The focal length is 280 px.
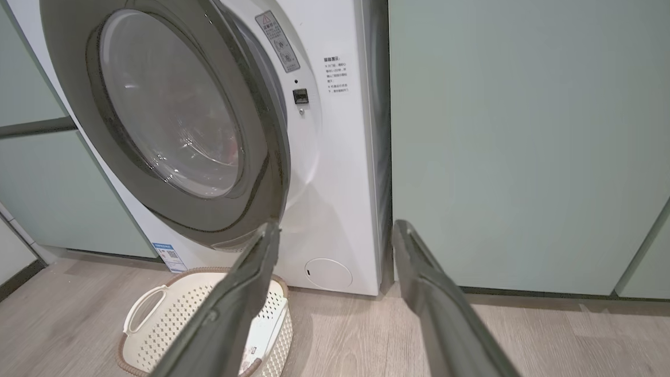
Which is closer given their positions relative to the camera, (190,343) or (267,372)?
(190,343)

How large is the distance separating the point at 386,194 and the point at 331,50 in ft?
0.889

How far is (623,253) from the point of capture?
45.5 centimetres

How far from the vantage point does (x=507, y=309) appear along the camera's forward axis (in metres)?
0.606

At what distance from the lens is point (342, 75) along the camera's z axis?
383mm

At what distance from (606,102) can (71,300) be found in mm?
1325

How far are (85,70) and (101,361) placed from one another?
64.8cm

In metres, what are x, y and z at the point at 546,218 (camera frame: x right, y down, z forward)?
(0.343, 0.049, 0.447)

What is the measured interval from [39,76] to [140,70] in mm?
245

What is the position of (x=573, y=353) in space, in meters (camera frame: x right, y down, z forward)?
(0.451, 0.312, 0.511)

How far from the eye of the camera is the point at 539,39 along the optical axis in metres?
0.318

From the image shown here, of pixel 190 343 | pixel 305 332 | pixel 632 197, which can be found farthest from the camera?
pixel 305 332

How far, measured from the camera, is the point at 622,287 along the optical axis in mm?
494

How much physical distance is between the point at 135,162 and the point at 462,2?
24.40 inches

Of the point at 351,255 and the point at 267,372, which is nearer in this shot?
the point at 267,372

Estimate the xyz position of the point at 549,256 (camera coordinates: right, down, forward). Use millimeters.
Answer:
(379, 120, 488)

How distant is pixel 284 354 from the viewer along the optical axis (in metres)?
0.527

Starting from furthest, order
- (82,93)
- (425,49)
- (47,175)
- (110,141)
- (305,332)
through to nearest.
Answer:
(47,175), (305,332), (110,141), (82,93), (425,49)

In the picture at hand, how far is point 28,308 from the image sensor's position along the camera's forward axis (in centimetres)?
81.4

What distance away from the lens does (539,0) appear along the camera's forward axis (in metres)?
0.298

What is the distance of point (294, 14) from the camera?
352mm

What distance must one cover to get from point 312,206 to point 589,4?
1.536 feet

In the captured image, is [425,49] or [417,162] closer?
[425,49]
